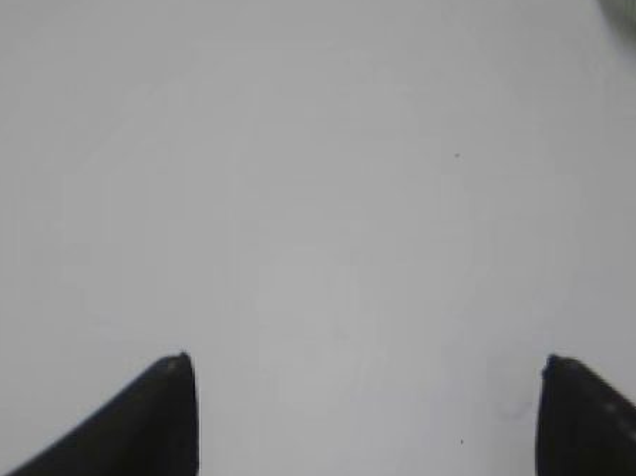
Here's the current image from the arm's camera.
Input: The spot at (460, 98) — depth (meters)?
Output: 0.387 meters.
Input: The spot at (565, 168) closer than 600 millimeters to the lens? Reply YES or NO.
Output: YES.
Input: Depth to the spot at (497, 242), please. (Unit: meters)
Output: 0.348 meters.
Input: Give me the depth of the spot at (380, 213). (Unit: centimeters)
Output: 35.8 centimeters.
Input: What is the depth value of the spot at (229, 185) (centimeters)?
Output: 36.9 centimeters.
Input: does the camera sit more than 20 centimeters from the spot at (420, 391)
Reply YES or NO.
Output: YES.
